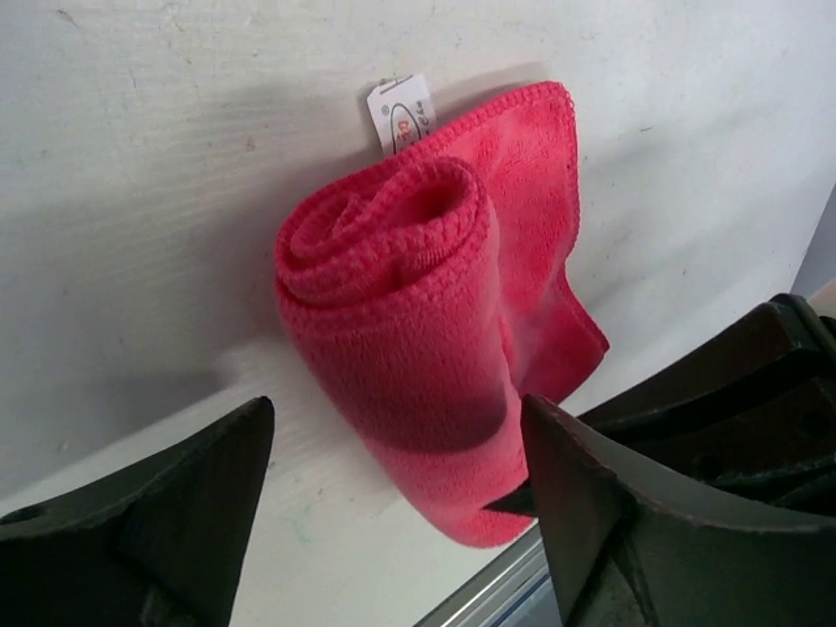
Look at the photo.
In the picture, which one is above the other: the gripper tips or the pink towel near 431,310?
The pink towel near 431,310.
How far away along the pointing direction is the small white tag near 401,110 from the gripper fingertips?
71 millimetres.
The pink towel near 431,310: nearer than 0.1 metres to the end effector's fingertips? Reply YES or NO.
YES.
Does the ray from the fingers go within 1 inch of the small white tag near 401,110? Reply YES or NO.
NO.
